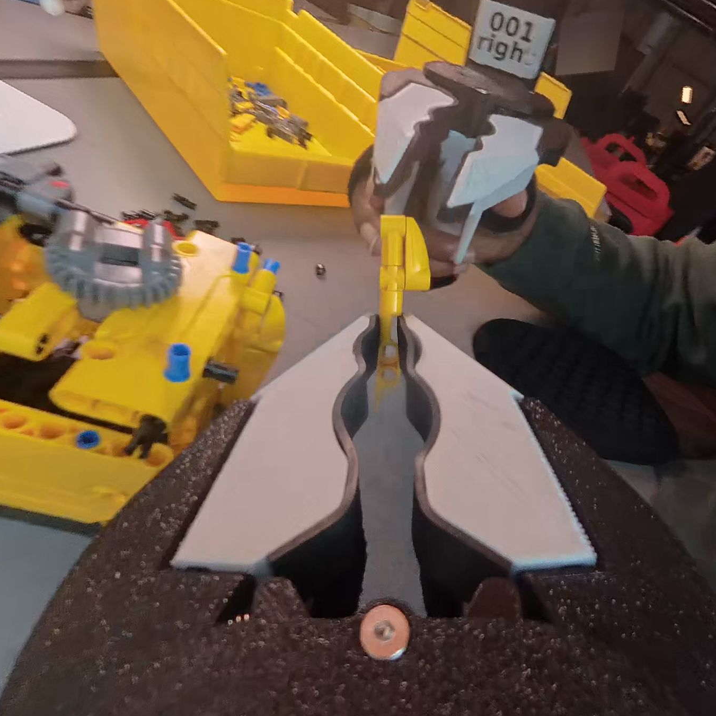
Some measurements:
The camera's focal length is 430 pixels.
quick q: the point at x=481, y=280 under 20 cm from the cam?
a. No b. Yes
a
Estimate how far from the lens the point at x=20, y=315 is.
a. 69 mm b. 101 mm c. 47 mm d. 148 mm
b
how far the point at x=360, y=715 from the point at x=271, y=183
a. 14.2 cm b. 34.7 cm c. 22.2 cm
b
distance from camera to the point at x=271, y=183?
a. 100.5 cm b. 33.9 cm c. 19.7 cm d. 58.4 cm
b
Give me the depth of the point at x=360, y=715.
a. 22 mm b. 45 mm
b
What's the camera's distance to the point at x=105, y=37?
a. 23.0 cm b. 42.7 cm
b
